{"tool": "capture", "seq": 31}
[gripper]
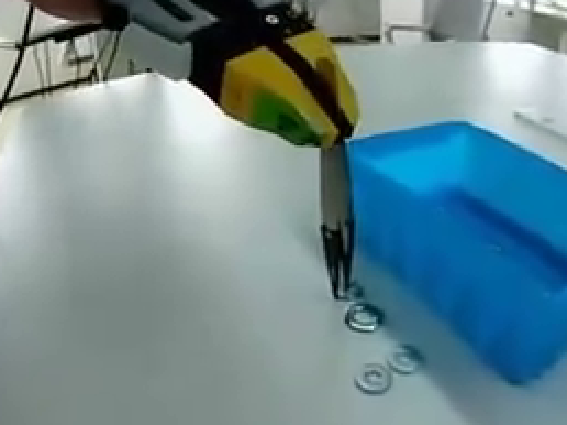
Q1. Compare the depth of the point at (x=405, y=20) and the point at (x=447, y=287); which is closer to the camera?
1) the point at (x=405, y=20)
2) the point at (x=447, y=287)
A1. 2

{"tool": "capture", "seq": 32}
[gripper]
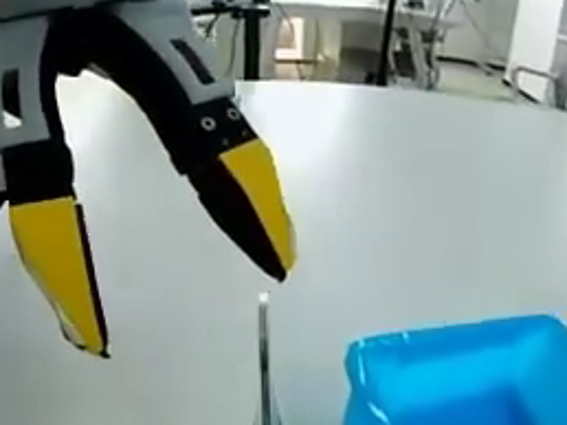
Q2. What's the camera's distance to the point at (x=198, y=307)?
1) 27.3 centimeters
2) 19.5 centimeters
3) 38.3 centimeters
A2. 1

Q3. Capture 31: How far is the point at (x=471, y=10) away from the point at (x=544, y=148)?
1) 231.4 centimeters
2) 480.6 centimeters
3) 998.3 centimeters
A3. 1

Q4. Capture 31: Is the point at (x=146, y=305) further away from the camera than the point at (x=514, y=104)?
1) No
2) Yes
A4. 1

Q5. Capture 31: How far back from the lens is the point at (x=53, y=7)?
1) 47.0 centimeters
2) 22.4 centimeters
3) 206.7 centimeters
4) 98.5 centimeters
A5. 2

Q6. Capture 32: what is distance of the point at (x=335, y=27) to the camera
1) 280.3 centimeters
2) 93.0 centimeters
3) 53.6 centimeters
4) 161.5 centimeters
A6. 1

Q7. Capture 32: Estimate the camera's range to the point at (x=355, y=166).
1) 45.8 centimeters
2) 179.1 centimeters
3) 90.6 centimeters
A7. 1

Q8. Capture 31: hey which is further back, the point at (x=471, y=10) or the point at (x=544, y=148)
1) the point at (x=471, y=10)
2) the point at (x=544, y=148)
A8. 1

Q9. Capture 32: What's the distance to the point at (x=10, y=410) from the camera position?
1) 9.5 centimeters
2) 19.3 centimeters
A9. 2

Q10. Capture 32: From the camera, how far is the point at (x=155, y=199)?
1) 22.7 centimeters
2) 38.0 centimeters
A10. 2

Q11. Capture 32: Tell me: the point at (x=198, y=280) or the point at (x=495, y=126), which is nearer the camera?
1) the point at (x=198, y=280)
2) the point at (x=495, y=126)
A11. 1

